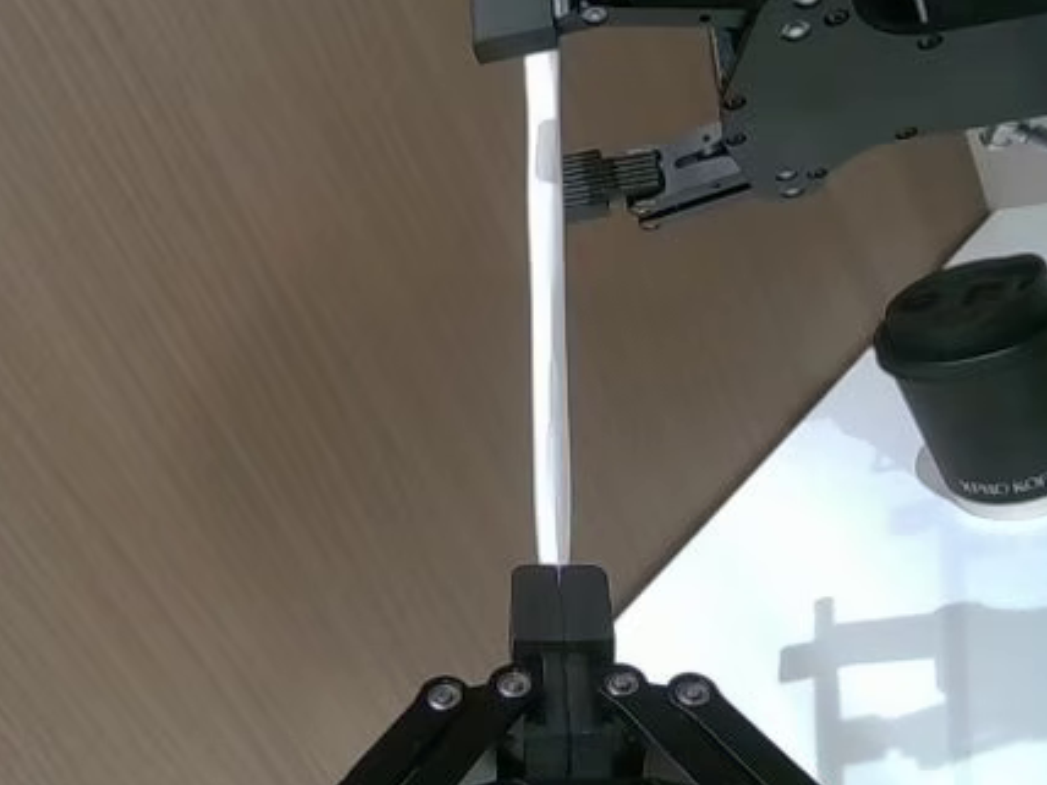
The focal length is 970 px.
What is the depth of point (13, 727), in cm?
33.5
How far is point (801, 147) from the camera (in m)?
0.242
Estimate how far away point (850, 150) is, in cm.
24.4
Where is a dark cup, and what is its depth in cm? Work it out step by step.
Pixel: (977, 343)
Endpoints: (959, 268), (1036, 500)
Size in the image = √((1036 - 959)² + (500 - 268)²) = 244 px
True size ≈ 11.1 cm
Distance = focal length · true size / size in the image = 970 · 11.1 / 244 = 44.1 cm
